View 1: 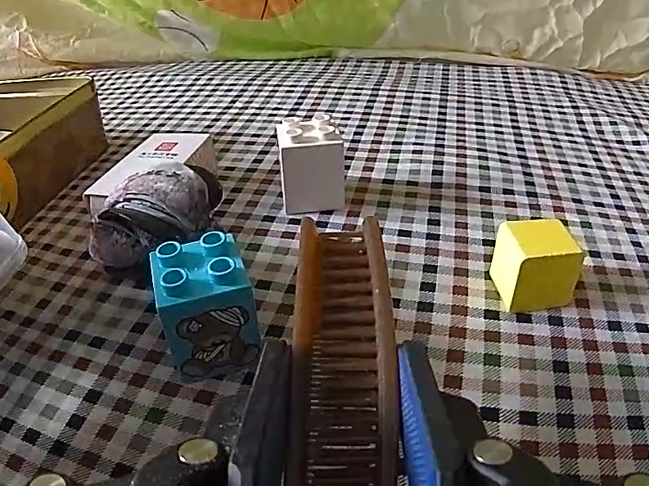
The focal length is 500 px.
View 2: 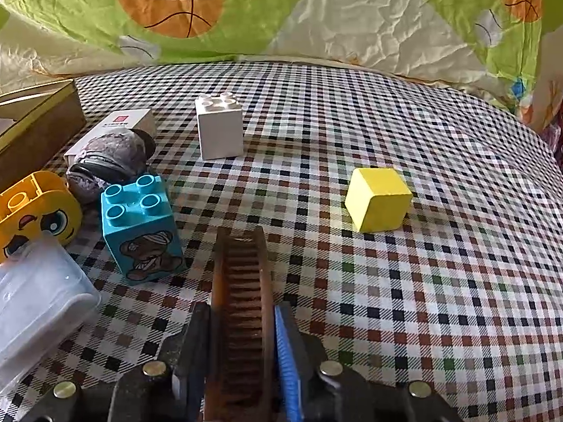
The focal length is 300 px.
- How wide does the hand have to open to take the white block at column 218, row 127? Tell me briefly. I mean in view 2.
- 3.2 centimeters wide.
